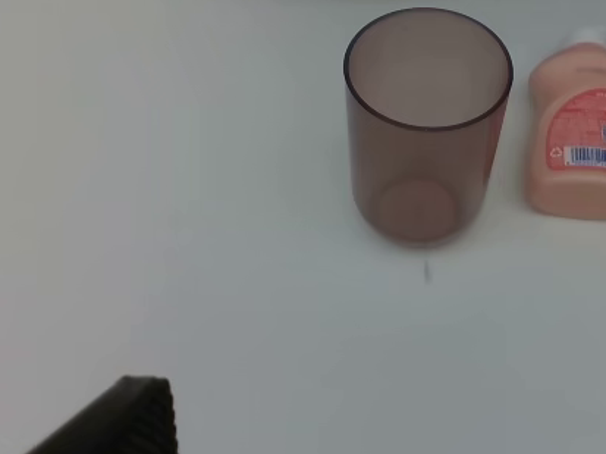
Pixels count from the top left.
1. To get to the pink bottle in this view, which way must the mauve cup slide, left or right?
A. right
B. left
A. right
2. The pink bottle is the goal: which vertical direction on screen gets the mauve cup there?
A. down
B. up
A. down
